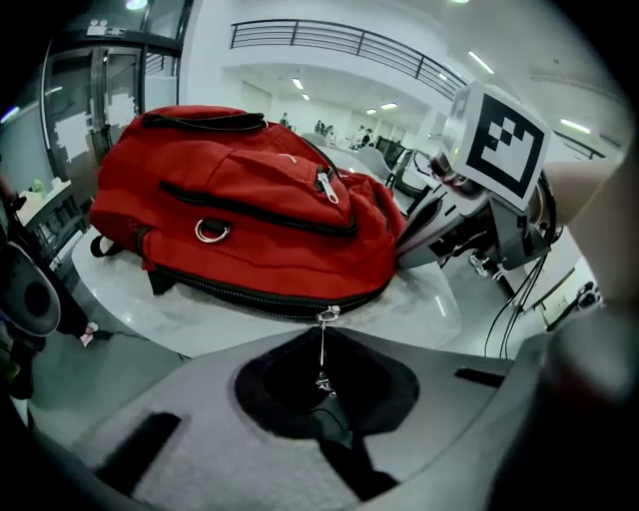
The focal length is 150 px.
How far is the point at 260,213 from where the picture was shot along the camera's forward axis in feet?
0.434

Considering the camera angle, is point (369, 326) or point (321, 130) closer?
point (369, 326)

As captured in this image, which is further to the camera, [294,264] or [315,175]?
[315,175]

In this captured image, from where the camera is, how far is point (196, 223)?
0.389 feet

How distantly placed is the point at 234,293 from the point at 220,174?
10.4cm

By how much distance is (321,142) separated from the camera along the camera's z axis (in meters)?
1.186

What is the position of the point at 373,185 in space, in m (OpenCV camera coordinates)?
(0.116, -0.148, 0.291)

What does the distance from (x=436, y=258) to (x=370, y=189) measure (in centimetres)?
20.8

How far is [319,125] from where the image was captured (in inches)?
146.79

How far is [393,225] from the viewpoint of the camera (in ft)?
0.741

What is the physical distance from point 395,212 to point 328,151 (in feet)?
2.480

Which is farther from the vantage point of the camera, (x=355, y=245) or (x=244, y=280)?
(x=355, y=245)

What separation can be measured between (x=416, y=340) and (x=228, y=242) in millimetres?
202

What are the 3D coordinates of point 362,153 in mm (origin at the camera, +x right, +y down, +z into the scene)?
(469, -1084, 1393)

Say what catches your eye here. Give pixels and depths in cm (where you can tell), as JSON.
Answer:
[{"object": "small metal ring", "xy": [212, 231]}, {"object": "black main zipper", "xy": [250, 294], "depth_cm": 10.7}]

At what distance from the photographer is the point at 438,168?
11.3 centimetres

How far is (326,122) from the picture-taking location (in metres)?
3.661

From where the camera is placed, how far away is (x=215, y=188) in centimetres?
11.0
